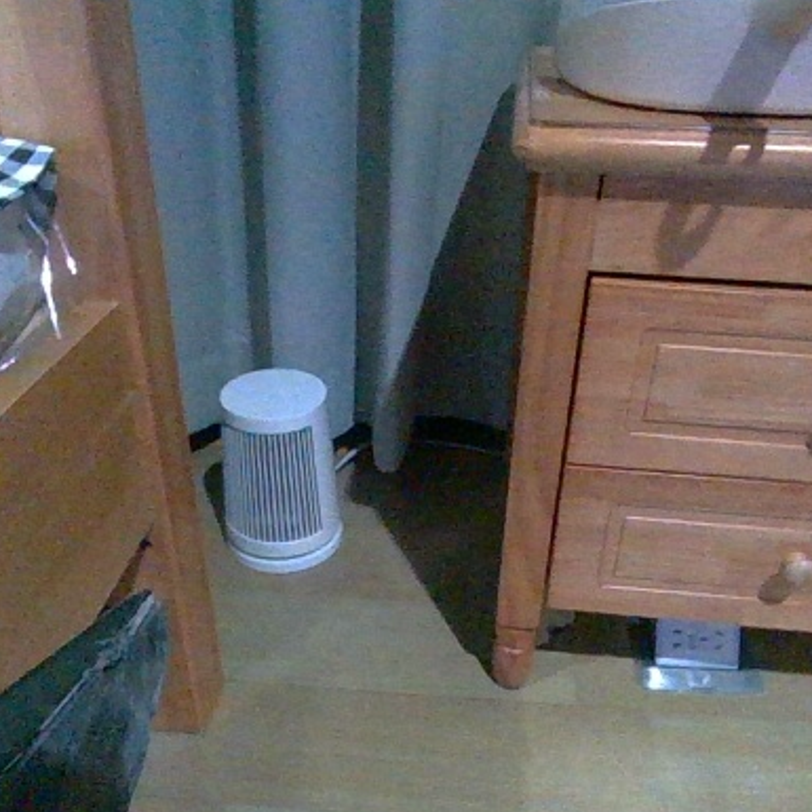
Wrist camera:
Q: Towing the wall socket and the dustpan away from the lens together, is the dustpan the trailing one?
A: yes
Q: Printing this photo line by line beginning at the top, would the wall socket start printing earlier than the dustpan?
A: no
Q: Advising a photographer using on-camera flash on two matching objects: which risks being overexposed, the wall socket or the dustpan?
A: the dustpan
